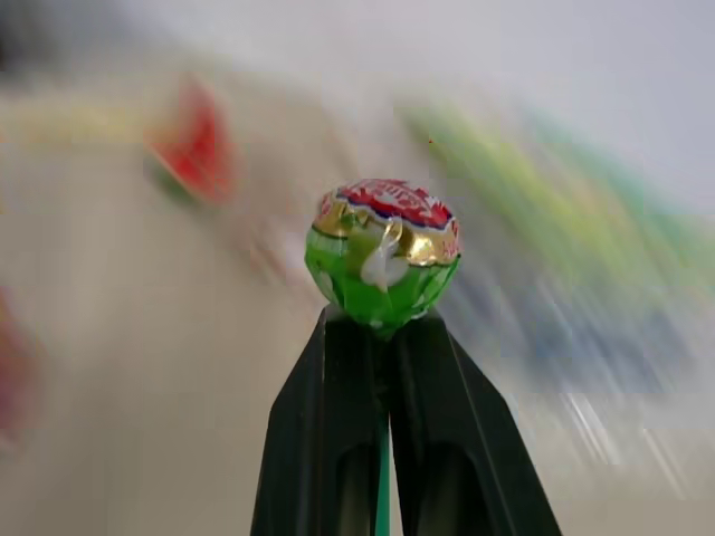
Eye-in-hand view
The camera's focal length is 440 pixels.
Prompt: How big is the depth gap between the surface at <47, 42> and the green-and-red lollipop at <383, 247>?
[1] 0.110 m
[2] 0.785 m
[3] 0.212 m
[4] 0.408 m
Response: 2

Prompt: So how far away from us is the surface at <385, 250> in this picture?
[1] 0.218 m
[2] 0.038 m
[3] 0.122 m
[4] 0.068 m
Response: 4

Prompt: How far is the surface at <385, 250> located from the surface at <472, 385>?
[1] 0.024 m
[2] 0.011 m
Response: 1

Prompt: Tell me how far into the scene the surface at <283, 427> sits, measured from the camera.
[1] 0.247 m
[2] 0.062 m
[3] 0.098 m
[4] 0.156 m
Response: 2

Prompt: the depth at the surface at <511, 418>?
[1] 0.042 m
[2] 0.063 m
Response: 2

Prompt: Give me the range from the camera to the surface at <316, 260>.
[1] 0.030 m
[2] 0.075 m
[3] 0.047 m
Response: 2

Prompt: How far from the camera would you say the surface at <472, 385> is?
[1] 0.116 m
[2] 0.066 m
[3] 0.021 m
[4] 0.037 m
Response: 2

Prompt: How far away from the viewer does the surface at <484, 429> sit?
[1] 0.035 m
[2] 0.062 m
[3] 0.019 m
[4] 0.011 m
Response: 2

